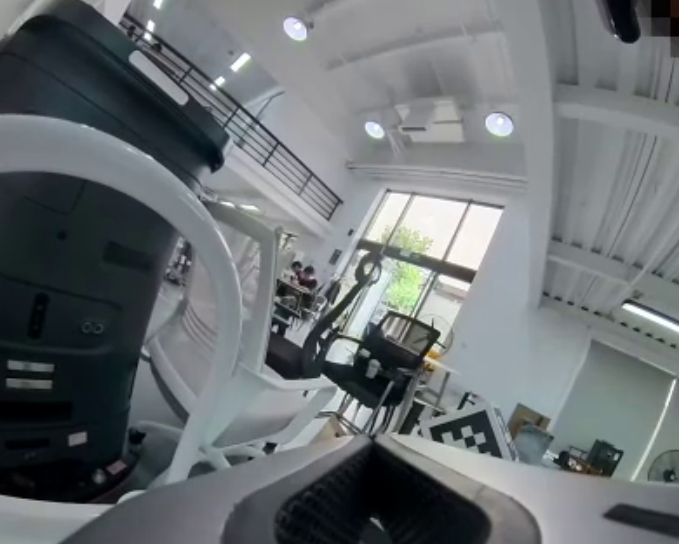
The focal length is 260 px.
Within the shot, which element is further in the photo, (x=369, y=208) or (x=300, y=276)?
(x=369, y=208)

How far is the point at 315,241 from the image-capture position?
6.22 meters

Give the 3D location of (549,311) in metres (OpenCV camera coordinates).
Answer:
(3.065, 0.509, 3.107)

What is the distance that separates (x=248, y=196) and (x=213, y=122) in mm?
5603

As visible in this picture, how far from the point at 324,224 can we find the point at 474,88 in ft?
13.02

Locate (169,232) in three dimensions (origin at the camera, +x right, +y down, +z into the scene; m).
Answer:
(-0.379, -0.093, 0.550)

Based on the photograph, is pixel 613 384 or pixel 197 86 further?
pixel 197 86

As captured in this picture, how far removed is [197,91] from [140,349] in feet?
17.27

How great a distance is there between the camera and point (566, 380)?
2642 mm

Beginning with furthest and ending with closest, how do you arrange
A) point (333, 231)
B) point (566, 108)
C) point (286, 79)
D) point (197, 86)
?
point (333, 231)
point (286, 79)
point (197, 86)
point (566, 108)

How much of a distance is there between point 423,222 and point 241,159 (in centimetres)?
370.9

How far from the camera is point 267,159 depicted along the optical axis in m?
5.16

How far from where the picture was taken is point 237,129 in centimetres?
474.6

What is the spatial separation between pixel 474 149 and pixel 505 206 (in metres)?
1.25

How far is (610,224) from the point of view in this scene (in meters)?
1.53

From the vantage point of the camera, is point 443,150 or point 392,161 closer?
point 443,150

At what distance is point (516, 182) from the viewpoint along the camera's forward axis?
146.48 inches

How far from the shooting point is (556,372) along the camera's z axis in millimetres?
2767

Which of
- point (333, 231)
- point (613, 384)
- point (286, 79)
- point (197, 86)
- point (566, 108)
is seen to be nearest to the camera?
point (566, 108)

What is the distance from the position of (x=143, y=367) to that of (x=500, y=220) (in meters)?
4.89

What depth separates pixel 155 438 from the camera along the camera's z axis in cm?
77.3

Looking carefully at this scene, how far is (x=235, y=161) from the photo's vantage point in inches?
185.12

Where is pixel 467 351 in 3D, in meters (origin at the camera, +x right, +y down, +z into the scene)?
(1.946, 1.194, 3.583)
